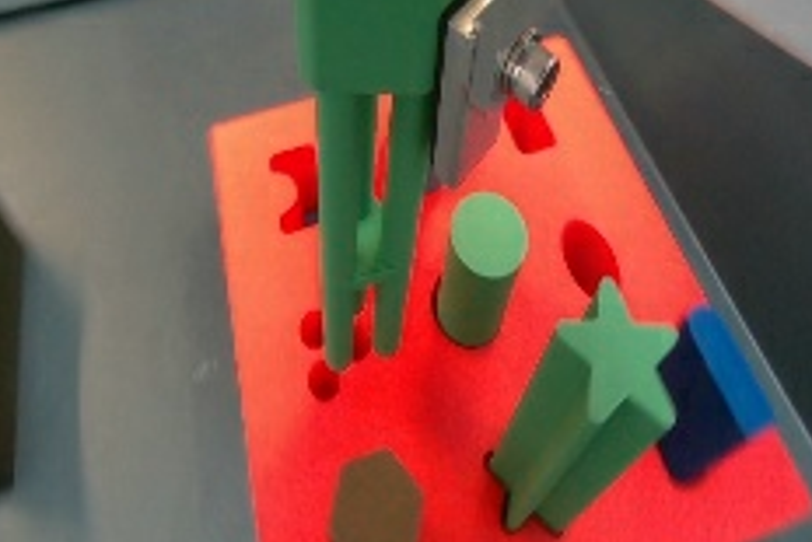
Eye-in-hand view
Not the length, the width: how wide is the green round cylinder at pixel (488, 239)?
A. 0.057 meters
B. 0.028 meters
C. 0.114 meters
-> B
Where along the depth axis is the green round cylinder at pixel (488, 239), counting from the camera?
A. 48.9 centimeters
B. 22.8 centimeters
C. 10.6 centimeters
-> B
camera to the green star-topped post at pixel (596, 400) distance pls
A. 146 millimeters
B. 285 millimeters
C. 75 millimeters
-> A
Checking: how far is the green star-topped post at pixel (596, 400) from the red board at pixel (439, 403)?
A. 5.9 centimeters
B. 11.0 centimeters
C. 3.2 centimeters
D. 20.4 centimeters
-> B
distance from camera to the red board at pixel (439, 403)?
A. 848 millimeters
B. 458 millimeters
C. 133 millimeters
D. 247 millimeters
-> D
